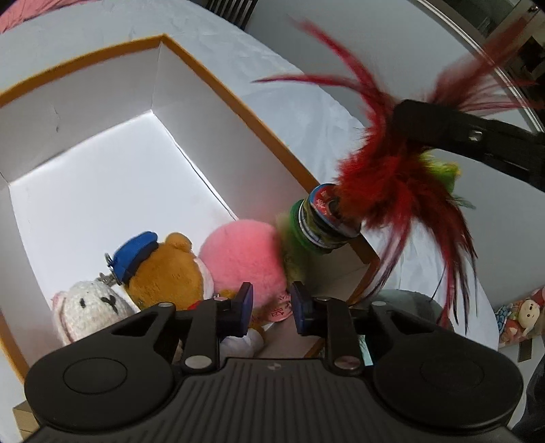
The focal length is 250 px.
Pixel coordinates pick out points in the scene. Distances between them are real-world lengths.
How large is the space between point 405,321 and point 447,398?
0.042 m

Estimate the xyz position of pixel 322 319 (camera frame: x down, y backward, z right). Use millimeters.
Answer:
(38, -97, 20)

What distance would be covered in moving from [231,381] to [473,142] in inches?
4.63

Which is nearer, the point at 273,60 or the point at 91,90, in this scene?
the point at 91,90

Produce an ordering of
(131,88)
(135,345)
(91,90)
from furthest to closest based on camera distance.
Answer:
1. (131,88)
2. (91,90)
3. (135,345)

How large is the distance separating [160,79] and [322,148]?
0.842ft

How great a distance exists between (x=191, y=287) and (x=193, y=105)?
0.584 ft

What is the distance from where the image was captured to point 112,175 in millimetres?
214

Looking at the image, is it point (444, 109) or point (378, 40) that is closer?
point (444, 109)

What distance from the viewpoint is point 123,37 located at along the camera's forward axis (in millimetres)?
340

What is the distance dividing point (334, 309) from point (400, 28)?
4.135 ft

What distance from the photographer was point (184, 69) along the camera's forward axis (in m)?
0.205

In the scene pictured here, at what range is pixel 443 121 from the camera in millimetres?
81

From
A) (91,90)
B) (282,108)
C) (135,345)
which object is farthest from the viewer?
(282,108)

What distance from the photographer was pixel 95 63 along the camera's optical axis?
0.144 metres

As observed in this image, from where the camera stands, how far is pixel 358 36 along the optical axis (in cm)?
90.9

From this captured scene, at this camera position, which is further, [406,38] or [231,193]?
[406,38]

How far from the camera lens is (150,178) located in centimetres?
23.1

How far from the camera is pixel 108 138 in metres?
0.226

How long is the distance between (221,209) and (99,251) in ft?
0.417

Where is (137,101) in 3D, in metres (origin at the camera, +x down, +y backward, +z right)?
(-0.140, -0.229, -0.151)

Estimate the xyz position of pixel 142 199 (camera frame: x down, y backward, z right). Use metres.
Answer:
(-0.026, -0.218, -0.125)

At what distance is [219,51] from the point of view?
16.43 inches
